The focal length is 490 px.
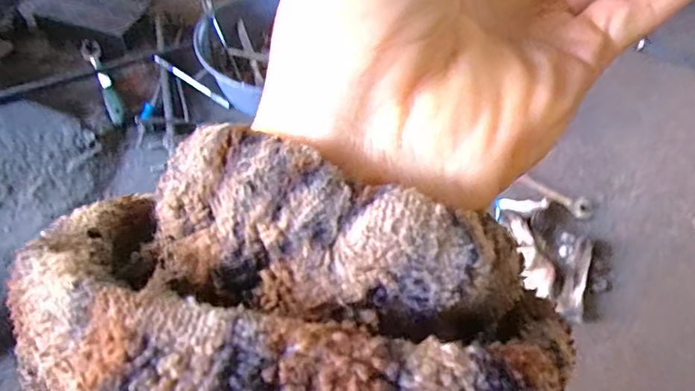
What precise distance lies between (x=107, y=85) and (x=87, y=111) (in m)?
0.097

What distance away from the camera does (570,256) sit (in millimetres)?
849

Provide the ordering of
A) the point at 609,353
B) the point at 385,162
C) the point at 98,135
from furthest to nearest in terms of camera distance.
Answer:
the point at 98,135 > the point at 609,353 > the point at 385,162

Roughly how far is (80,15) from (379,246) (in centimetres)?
120.4

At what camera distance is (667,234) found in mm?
917

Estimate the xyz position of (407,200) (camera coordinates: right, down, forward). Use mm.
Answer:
(11, 1, 87)

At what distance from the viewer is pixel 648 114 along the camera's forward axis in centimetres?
109.7

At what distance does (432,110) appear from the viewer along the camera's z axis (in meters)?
0.098

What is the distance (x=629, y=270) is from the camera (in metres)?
0.866

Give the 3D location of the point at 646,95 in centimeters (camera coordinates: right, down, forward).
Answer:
(68.1, -22.8, 111.4)

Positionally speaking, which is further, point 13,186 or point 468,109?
point 13,186

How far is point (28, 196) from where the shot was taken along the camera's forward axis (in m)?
0.828

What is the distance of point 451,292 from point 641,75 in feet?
4.176

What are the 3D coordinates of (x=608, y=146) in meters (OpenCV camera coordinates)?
(0.552, -0.103, 1.036)

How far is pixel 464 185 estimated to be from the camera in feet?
0.327

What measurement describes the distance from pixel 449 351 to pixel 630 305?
89.7 cm

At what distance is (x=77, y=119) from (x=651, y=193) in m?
1.113

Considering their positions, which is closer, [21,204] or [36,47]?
[21,204]

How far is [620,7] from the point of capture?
137mm

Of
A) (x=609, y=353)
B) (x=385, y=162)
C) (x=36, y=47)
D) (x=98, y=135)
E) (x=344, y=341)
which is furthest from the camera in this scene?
(x=36, y=47)

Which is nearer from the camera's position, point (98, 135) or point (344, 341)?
point (344, 341)

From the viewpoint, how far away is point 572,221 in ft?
3.002

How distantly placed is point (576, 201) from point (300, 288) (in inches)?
38.03
